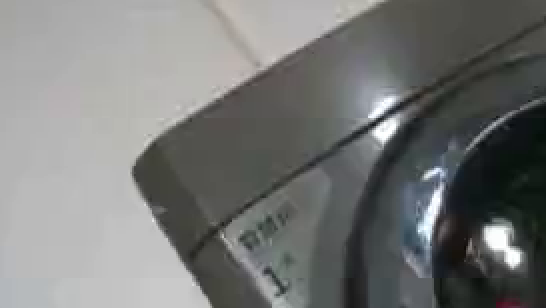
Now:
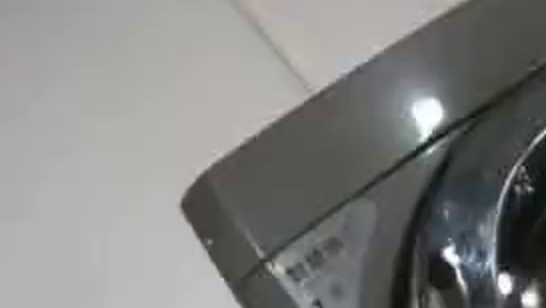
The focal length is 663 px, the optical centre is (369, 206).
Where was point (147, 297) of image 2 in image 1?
[95, 280]
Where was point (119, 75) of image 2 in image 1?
[71, 55]
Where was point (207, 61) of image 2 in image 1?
[163, 44]
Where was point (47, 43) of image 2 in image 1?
out of view
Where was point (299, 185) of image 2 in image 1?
[253, 154]
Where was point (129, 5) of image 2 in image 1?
out of view
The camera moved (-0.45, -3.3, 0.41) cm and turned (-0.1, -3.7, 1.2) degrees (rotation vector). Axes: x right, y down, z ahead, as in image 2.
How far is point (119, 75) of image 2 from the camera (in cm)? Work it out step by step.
In image 1: (71, 55)
Lens distortion: small
With the camera's turn undone = (71, 55) rotated by (0.1, 3.7, -1.2) degrees = (118, 63)
Disparity in y = 63 − 75 = -12 px
Pixels from centre = 63 − 206 = -143 px
Depth = (focal length × move down − pixels from centre × move ahead) ÷ disparity = (663 × (-3.3) − (-143) × 0.41) ÷ (-12) = (-2187.9 − (-58.63)) ÷ (-12) = -2129.27 ÷ (-12) = 177.4 cm
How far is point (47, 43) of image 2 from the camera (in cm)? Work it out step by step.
In image 1: out of view, so can't triangulate
Depth by eye ≈ 184.0 cm
